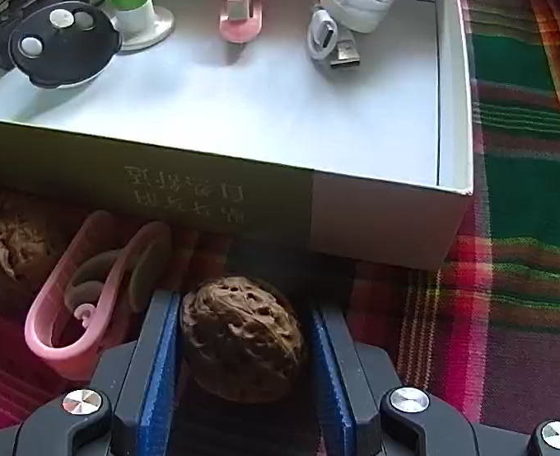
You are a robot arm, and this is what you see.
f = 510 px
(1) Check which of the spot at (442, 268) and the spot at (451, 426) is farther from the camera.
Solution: spot at (442, 268)
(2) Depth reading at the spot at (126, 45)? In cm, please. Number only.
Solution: 20.0
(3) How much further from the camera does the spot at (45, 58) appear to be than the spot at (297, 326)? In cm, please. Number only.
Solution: 6.1
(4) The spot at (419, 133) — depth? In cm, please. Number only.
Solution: 16.8
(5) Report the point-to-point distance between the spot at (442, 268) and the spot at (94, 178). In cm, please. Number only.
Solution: 10.3
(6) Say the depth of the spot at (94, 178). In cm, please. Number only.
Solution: 13.8
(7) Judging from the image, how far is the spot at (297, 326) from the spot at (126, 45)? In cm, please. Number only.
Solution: 14.9
